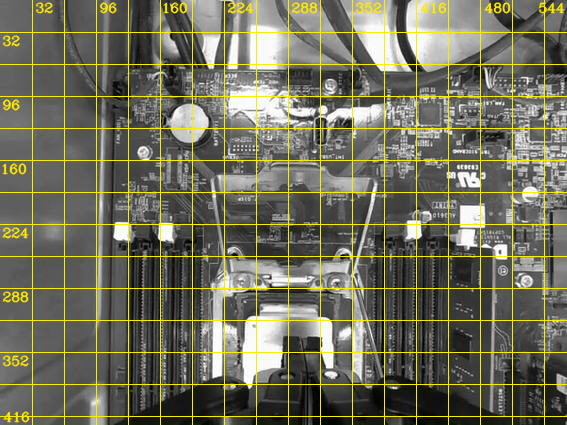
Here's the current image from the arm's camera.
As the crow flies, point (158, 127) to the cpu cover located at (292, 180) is 7.5 centimetres.
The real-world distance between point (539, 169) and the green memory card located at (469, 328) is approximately 9.3 centimetres.
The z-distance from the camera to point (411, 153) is 18.0 centimetres.
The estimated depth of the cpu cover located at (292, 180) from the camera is 17.9 centimetres.
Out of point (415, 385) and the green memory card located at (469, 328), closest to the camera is point (415, 385).
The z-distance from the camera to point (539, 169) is 18.0 centimetres.
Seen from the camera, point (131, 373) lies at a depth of 17.6 centimetres.
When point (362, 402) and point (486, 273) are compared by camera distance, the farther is point (486, 273).
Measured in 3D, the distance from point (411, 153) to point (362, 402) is 12.7 centimetres.
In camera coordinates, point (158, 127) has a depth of 18.0 centimetres.
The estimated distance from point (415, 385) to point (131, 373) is 13.9 centimetres.
